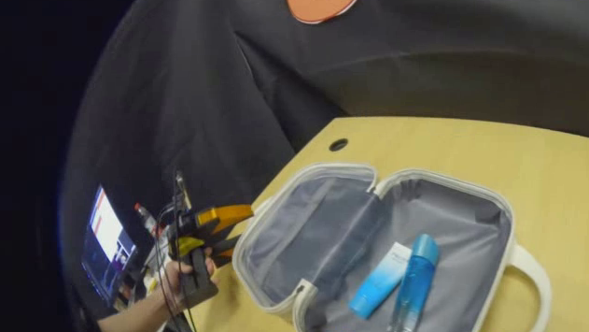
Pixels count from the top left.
Depth of the spot at pixel [181, 145] from the viewer?
about 96.3cm

Depth of the spot at pixel [204, 150] from the viewer?
about 95.8cm

Depth of the spot at pixel [392, 60] from the viewer?
about 64.4cm

Depth of the spot at pixel [175, 284] from the viewer?
about 43.2cm

Depth of the spot at pixel [399, 64] from the viewer?
about 64.6cm

Depth of the spot at pixel [170, 283] from the viewer?
about 43.2cm

How far is the spot at pixel [176, 165] from me, looking through this camera?
about 101.5cm

